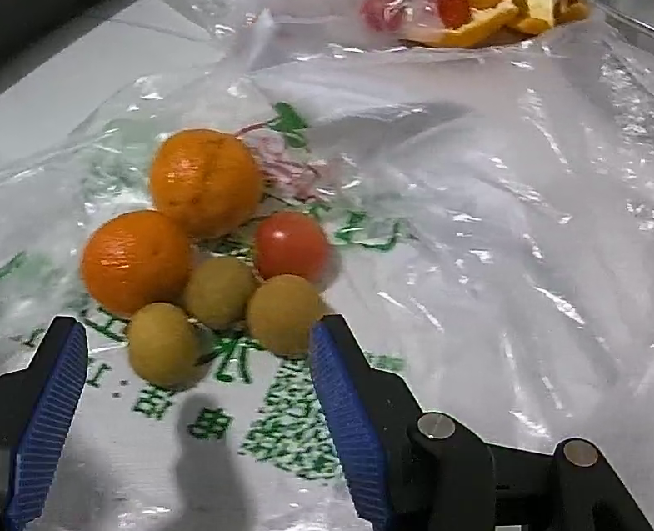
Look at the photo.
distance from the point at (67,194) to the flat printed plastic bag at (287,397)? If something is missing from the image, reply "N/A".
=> 0.144 m
